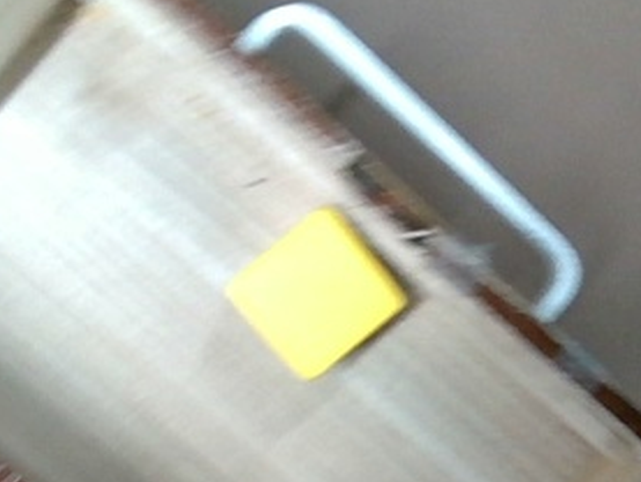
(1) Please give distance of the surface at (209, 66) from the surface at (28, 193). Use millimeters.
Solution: I get 99 mm.
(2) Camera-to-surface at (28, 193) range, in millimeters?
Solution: Roughly 386 mm.
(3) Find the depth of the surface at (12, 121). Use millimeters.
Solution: Somewhere near 384 mm.
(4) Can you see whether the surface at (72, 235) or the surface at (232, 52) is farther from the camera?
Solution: It would be the surface at (72, 235).
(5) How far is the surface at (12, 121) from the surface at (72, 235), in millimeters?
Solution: About 50 mm, straight-line.
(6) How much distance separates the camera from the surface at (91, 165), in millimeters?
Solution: Roughly 387 mm.
